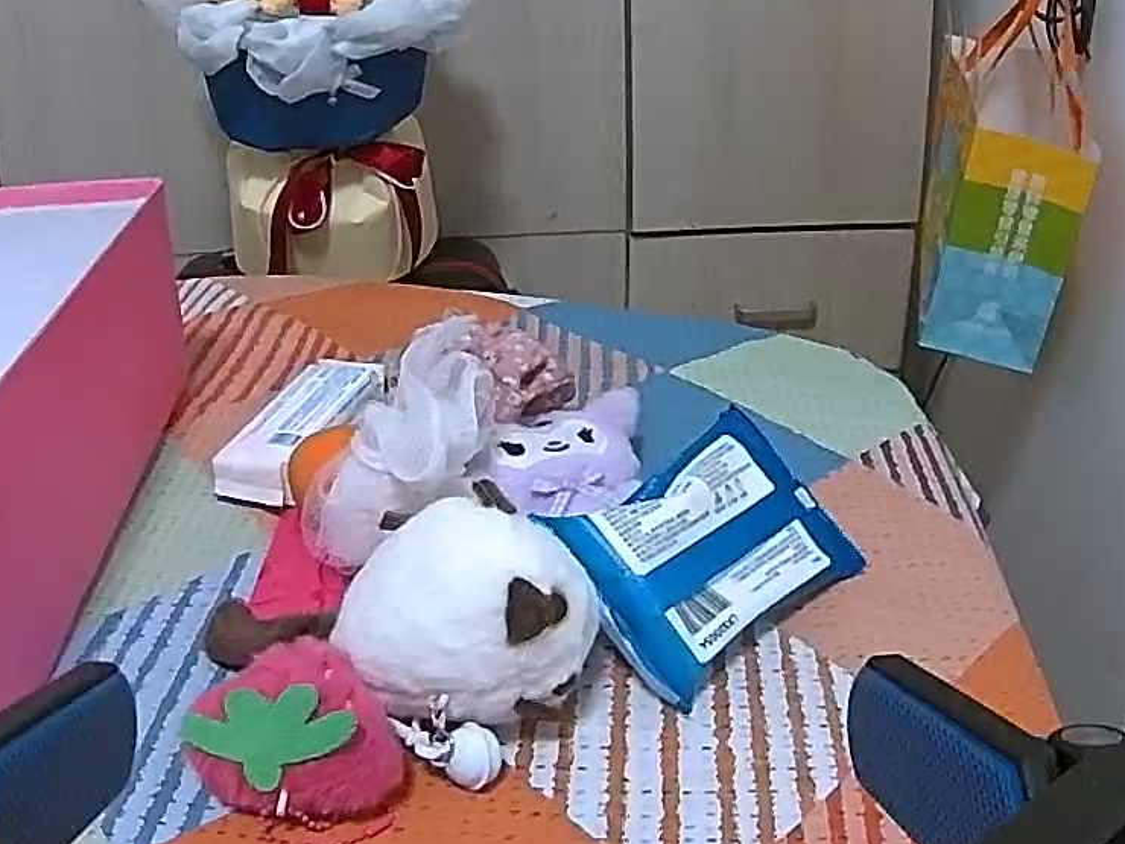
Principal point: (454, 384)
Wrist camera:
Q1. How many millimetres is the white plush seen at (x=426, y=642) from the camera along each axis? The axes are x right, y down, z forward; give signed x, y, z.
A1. -18, 67, 331

